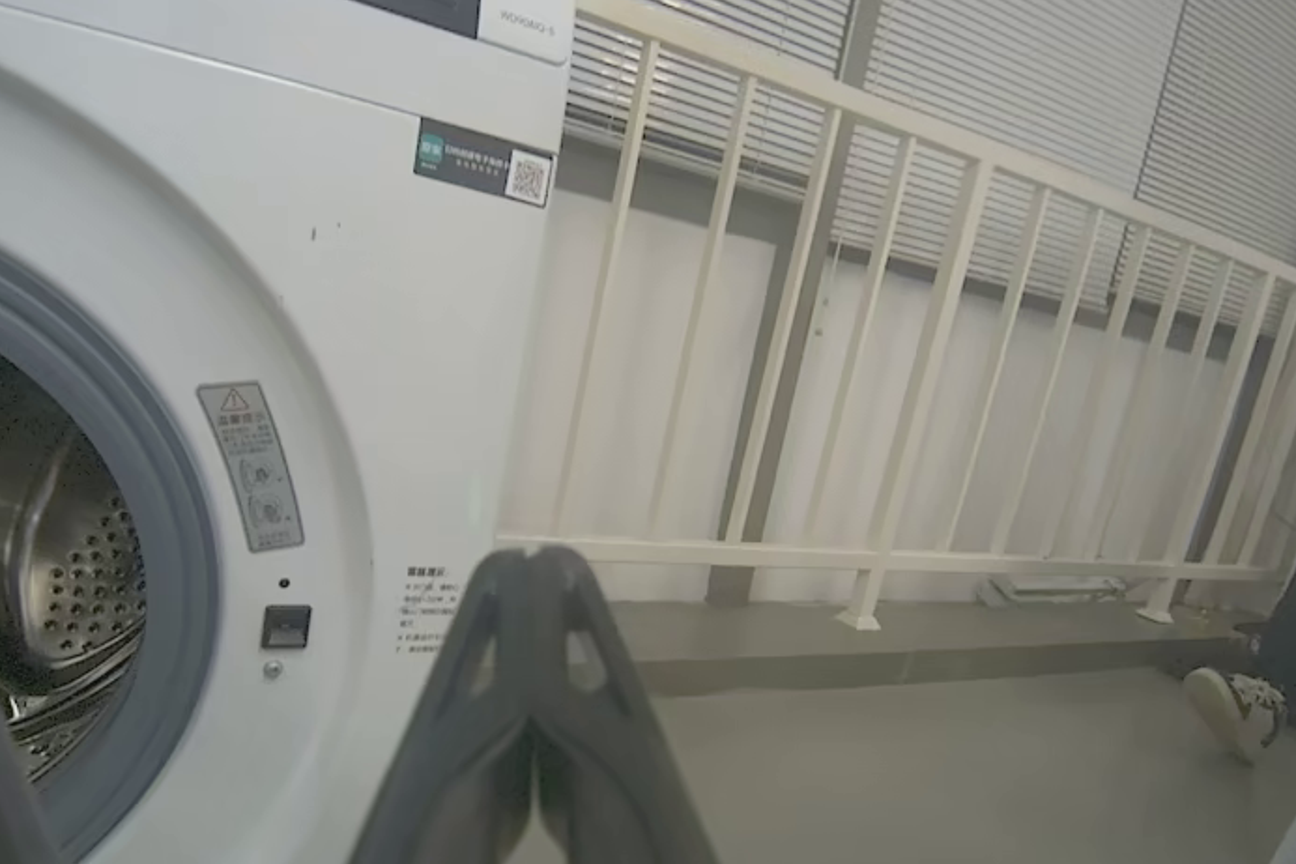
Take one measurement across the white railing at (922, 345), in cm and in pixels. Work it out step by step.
Real span: about 79.3 cm
Edge pixels: (856, 624), (973, 133)
Apparent span = sqrt((973 - 856)^2 + (624 - 133)^2) = 505 px
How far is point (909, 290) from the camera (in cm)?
141.9
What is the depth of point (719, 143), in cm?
123.7
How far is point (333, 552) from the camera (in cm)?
43.0
